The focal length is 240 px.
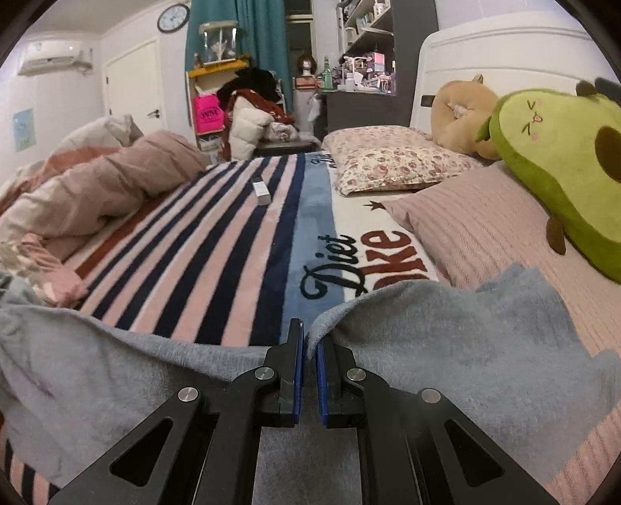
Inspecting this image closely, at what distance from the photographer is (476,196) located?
0.282 metres

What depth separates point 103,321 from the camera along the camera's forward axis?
0.240 meters

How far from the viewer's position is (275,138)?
5.002 feet

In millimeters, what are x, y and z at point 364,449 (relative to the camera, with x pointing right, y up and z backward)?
(15, -53, -49)

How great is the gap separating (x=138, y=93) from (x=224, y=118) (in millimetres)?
1748

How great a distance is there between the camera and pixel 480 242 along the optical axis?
0.729ft

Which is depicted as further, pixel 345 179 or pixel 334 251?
pixel 345 179

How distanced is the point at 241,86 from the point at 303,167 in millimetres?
1280

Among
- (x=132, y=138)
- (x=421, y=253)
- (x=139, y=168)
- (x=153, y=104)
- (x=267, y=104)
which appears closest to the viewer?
(x=421, y=253)

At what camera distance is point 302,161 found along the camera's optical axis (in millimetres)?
822

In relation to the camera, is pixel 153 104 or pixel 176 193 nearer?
pixel 176 193

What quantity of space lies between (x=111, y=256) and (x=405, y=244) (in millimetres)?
561

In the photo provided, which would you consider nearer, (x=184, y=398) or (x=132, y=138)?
(x=184, y=398)

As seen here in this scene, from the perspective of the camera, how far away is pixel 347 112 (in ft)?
3.223

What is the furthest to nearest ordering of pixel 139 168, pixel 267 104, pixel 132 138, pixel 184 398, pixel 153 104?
1. pixel 153 104
2. pixel 267 104
3. pixel 132 138
4. pixel 139 168
5. pixel 184 398

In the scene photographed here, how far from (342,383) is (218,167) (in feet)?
3.130

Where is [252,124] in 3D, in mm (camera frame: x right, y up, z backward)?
(-374, 854, -1418)

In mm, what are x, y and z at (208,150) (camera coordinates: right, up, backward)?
(-1007, 1028, -2124)

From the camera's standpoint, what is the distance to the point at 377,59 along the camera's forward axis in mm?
1277

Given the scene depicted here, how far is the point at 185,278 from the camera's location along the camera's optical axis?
32.0 cm

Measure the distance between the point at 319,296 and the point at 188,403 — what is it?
22.2cm

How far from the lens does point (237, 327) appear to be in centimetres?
24.4

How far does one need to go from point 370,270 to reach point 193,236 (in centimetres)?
32.9
